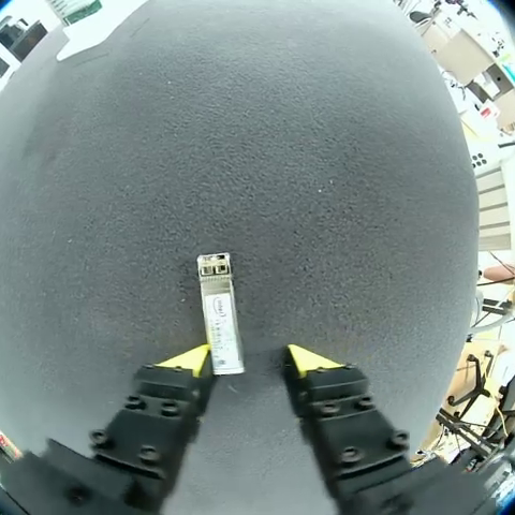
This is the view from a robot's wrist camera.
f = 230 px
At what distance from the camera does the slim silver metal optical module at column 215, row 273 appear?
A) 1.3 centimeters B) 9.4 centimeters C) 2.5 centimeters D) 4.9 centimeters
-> B
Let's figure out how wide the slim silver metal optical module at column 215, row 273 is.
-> 1.4 centimeters
